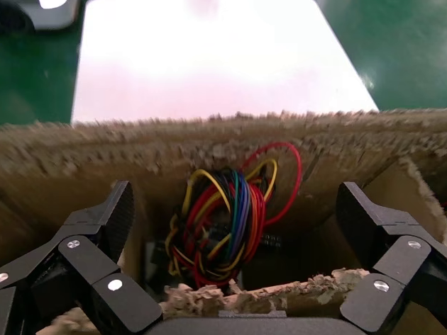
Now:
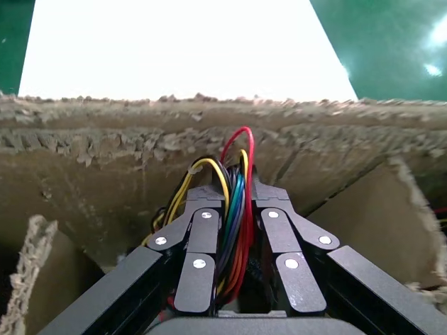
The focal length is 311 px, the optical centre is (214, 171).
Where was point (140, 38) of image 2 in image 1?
[172, 65]
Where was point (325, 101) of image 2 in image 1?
[339, 114]
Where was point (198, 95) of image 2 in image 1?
[238, 114]
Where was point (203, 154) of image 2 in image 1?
[243, 160]
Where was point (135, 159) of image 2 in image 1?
[190, 166]
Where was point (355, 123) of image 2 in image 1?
[366, 130]
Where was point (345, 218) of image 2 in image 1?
hidden
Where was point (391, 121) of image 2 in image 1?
[396, 127]
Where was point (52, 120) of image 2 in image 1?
[132, 137]
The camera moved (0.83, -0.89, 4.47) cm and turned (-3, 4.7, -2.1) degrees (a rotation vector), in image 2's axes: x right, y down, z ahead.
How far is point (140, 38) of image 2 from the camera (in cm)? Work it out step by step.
In image 1: (172, 65)
Lens distortion: small
Corrected for the turn = (172, 65) rotated by (3, -4.7, 2.1) degrees = (149, 43)
Shift in x = 149 − 140 = 9 px, too small to triangulate
Depth by eye ≈ 59.8 cm
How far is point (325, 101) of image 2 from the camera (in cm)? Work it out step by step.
In image 1: (339, 114)
Lens distortion: small
Corrected for the turn = (339, 114) rotated by (3, -4.7, 2.1) degrees = (314, 103)
Shift in x = 314 − 325 = -11 px
Pixels from centre = 314 − 214 = 100 px
Depth = (focal length × move right − pixels from centre × move ahead) ÷ shift = (311 × 0.83 − 100 × 4.47) ÷ (-11) = (258.13 − 447) ÷ (-11) = -188.87 ÷ (-11) = 17.2 cm
